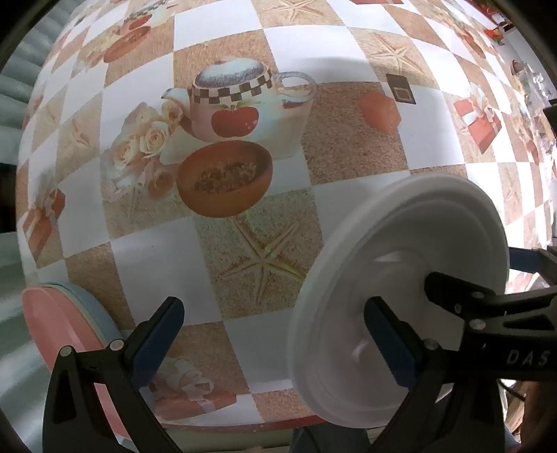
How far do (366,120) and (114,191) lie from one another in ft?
0.510

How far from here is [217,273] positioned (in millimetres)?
107

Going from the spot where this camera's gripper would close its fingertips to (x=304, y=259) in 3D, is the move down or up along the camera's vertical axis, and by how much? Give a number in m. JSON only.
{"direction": "up", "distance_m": 0.023}

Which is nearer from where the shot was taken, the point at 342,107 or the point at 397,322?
the point at 397,322

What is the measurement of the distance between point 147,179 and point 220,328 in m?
0.094

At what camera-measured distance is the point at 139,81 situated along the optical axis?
3.80 inches

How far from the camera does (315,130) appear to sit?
101 millimetres

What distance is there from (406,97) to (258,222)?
0.415ft

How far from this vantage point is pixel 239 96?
0.326 ft

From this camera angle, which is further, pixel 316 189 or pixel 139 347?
pixel 316 189

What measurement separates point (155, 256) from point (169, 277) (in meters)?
0.014

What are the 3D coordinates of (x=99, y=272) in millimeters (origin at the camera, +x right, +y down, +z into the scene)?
(-119, 25, 108)

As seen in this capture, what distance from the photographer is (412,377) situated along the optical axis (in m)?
0.049

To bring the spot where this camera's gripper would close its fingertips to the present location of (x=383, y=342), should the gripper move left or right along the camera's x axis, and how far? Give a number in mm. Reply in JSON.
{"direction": "right", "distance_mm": 48}

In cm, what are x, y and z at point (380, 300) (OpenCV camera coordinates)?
(5.2, 3.1, 9.2)

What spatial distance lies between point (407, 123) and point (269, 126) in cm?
8.6

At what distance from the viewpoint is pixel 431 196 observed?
64mm

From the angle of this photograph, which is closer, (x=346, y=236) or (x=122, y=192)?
(x=346, y=236)

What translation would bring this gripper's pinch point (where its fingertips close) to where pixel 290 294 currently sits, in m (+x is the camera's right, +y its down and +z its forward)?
(0.009, -0.004, -0.022)

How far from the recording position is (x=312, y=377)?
63 mm

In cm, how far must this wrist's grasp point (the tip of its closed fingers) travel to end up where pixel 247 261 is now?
3.5

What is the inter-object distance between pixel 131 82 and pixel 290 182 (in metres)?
0.137

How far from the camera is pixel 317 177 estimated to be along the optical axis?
4.06 inches

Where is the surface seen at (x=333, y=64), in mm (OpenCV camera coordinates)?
(36, -105, 97)

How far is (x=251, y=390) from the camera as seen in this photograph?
0.114 m
